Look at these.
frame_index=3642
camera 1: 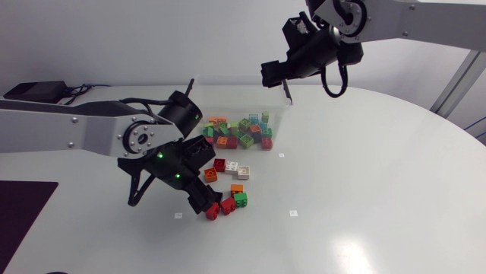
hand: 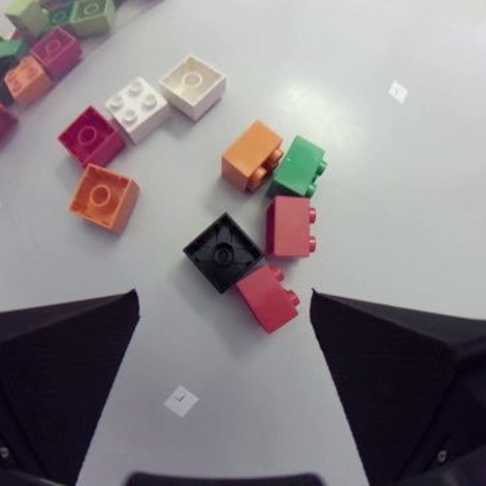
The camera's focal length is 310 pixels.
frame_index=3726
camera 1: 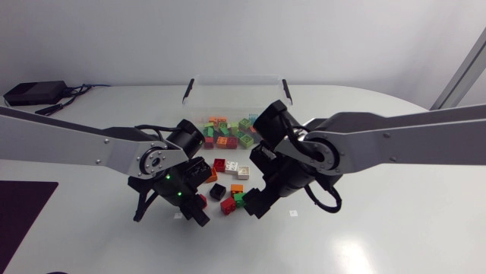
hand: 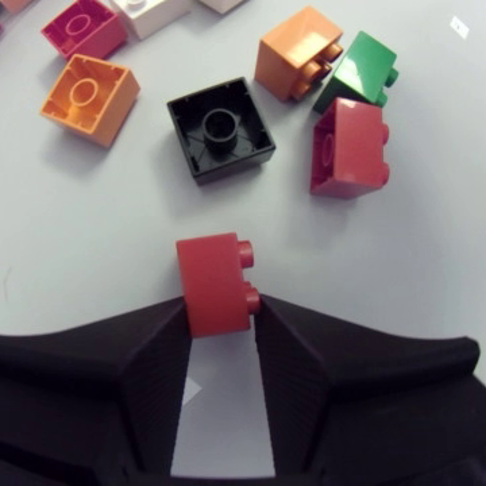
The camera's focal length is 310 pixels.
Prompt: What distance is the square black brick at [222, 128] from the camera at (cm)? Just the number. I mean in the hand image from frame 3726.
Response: 11.6

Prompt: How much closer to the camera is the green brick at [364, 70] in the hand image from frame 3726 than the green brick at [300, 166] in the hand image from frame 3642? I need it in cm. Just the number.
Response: 6.3

